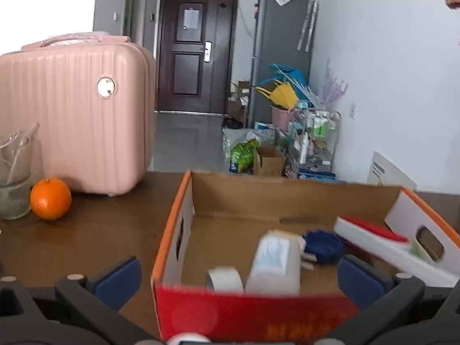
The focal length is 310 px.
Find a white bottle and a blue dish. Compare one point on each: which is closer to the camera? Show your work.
White bottle: at (274, 258), depth ≈ 25.5 cm
Blue dish: at (323, 244), depth ≈ 36.1 cm
Comparison: 25.5 < 36.1
Closer: white bottle
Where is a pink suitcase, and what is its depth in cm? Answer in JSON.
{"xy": [69, 113], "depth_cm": 38.8}
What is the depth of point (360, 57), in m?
1.690
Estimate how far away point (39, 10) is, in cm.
201.5
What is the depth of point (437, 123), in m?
0.978
